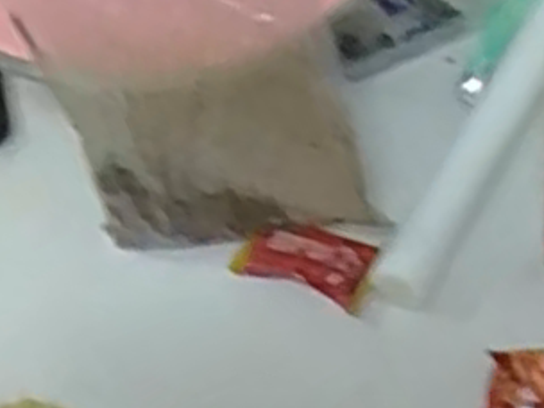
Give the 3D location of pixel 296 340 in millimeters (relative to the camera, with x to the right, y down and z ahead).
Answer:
(15, 84, 720)

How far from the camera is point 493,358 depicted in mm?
680

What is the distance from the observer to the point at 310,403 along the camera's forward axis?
0.702 meters

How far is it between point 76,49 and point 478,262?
272mm

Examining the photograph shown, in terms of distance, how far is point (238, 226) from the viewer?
736 mm

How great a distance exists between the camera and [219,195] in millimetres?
712

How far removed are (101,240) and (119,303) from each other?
0.044 m

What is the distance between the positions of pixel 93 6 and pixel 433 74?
0.292 metres

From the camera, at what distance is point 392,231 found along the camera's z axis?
28.89 inches

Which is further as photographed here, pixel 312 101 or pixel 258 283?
pixel 258 283

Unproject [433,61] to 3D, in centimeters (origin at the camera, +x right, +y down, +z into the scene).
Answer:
(11.7, -10.3, 84.0)

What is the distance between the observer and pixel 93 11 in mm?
637

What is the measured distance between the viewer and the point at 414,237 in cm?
73.0

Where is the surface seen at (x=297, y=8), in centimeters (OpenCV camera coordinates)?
(1.5, -10.7, 64.6)

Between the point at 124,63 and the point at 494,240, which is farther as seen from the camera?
the point at 494,240

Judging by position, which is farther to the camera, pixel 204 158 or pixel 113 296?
pixel 113 296

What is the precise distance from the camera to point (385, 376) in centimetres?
70.0

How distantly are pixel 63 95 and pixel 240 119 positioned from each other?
10.2 cm

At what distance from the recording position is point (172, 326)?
74.4cm

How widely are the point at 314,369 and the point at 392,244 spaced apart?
0.303ft

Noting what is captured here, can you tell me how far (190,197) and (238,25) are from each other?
131 millimetres
